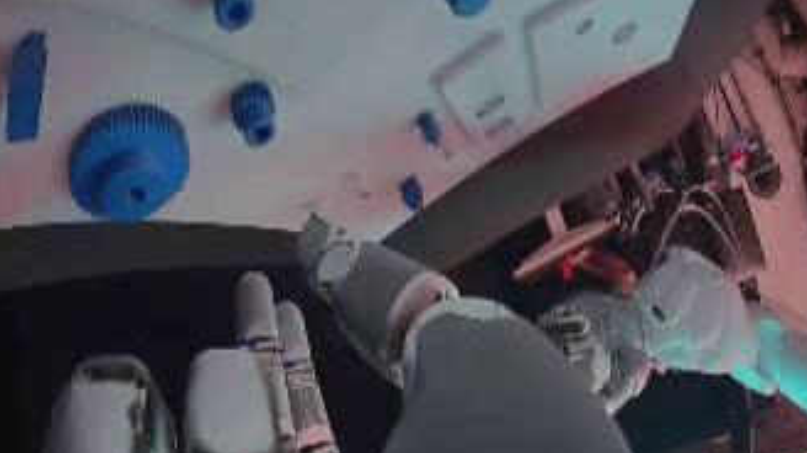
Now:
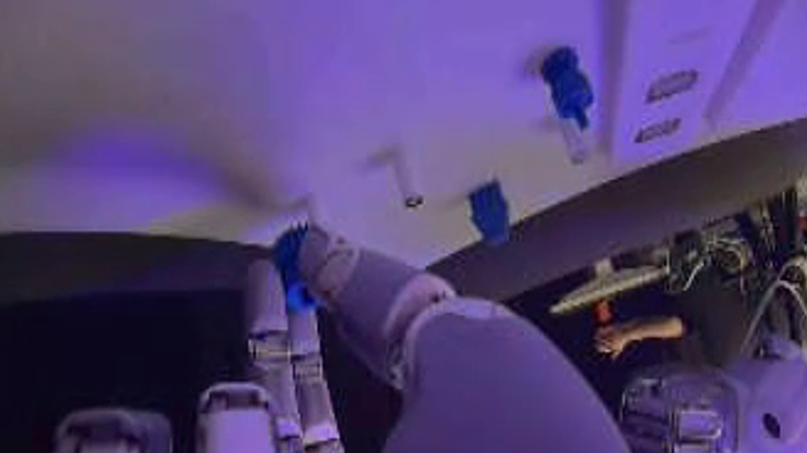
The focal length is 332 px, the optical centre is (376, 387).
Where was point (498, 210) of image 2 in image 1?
[418, 195]
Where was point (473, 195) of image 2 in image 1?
[402, 186]
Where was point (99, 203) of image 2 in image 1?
[216, 209]
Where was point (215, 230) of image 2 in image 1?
[263, 223]
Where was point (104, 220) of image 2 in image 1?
[214, 218]
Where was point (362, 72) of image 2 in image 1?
[335, 145]
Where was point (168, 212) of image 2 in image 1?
[244, 214]
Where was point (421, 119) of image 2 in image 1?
[362, 157]
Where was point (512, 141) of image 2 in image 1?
[414, 154]
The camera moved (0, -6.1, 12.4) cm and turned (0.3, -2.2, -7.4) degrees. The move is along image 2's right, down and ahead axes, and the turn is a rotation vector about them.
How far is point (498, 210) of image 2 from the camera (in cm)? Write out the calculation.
Match in image 1: (418, 195)
Lens distortion: too large to triangulate
Estimated depth ≈ 15.7 cm
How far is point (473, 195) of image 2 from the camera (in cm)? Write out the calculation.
Match in image 1: (402, 186)
Lens distortion: too large to triangulate
Estimated depth ≈ 16.1 cm
